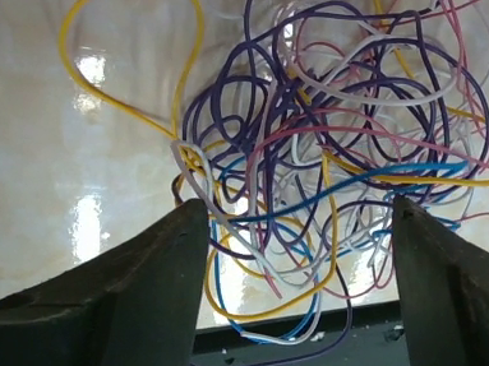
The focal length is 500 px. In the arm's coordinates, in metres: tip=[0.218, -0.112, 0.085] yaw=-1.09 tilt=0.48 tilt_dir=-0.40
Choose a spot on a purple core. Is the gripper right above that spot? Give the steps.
Purple core: pixel (301, 82)
Going straight down, the gripper lands at: (232, 103)
Gap right in the picture ≈ 0.028 m
Gap up in the picture ≈ 0.007 m
Picture right, in the arm's axes = (cos(yaw), sin(yaw)) = (cos(-1.09), sin(-1.09)) = (0.462, -0.887)
Picture up, in the arm's axes = (-sin(yaw), cos(yaw)) = (0.887, 0.462)
Move = gap right · picture right + gap up · picture up = 0.028 · (0.462, -0.887) + 0.007 · (0.887, 0.462) = (0.019, -0.022) m
New position = tip + move = (0.218, -0.112) + (0.019, -0.022) = (0.237, -0.134) m
Length of the move = √(0.019² + (-0.022)²) = 0.029 m
Lined up (within 0.02 m)? 0.029 ≥ 0.02, so no
